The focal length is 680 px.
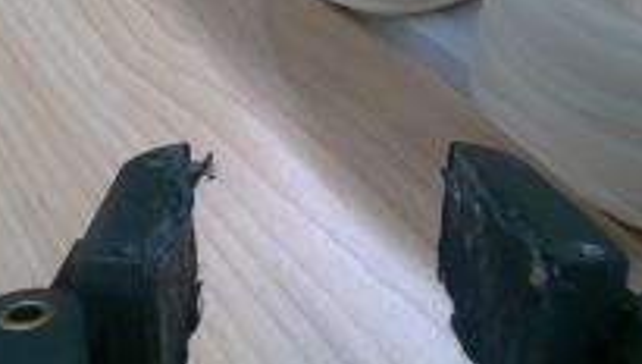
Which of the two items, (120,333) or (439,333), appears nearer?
(120,333)

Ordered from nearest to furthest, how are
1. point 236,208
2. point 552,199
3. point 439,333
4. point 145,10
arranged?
point 552,199, point 439,333, point 236,208, point 145,10

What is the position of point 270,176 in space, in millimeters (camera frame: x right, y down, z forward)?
(-14, -1, 190)

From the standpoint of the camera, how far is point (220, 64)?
216mm

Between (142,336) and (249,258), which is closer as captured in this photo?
(142,336)

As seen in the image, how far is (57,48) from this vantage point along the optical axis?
230 millimetres

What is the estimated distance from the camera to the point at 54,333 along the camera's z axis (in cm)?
6.6

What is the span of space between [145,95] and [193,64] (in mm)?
19

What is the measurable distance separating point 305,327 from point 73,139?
9.7cm

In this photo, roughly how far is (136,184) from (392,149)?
0.11 metres

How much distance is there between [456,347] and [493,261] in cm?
7.4

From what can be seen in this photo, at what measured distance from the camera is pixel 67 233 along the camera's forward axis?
0.616ft

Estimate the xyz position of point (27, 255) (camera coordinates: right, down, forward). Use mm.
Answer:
(-83, 21, 185)

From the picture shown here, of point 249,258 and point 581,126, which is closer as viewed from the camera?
point 581,126

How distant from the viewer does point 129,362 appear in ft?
0.24

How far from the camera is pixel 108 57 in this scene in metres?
0.22

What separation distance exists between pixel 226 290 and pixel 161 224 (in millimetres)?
94

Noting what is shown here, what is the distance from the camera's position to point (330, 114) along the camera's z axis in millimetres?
201

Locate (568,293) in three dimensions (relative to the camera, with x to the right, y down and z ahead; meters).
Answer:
(0.027, 0.012, 0.077)

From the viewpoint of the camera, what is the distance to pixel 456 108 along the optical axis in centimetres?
19.6

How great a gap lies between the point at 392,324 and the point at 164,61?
0.379 feet

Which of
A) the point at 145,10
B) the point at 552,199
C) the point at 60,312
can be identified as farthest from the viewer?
the point at 145,10

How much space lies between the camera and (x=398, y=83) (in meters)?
0.20
